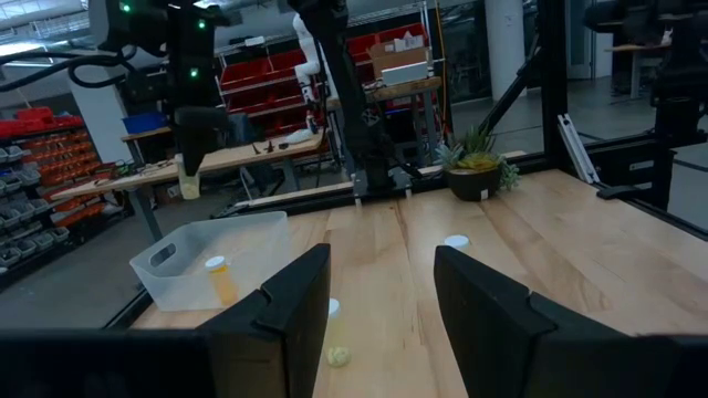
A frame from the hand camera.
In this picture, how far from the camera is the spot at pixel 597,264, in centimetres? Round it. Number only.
41
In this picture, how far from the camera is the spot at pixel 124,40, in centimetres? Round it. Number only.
39
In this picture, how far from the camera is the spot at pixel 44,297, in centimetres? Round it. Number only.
281
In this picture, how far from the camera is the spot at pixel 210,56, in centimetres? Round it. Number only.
45
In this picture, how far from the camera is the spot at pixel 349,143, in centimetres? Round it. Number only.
73
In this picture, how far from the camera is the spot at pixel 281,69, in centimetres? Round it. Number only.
400
